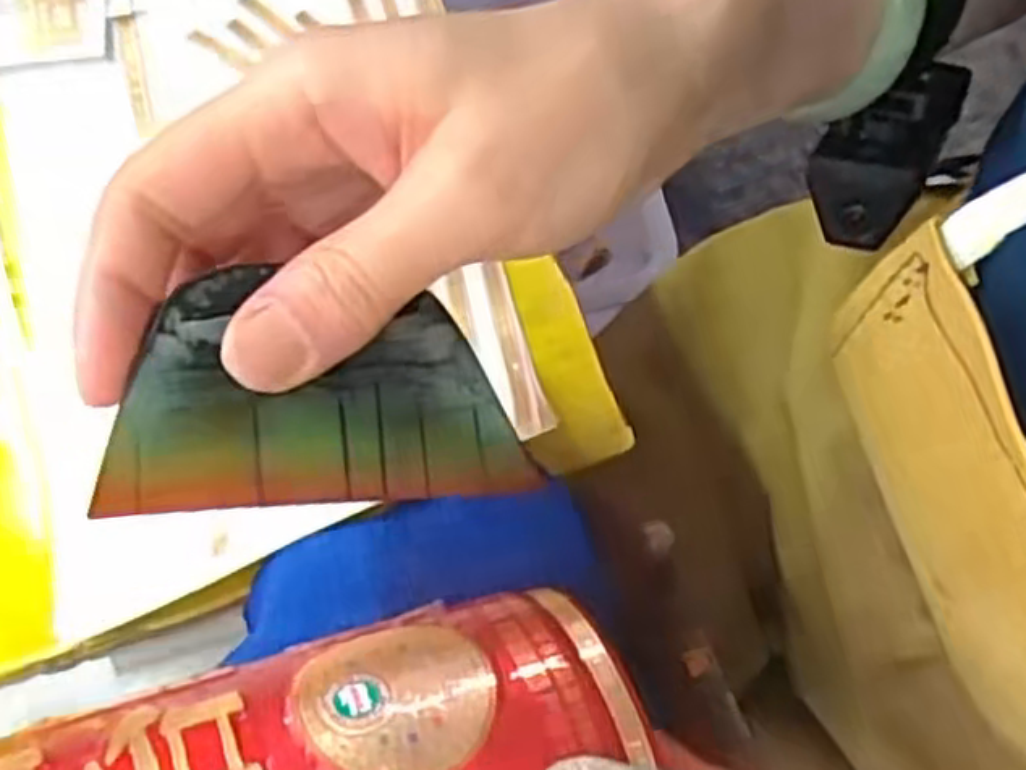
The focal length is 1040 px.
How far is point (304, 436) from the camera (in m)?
0.221
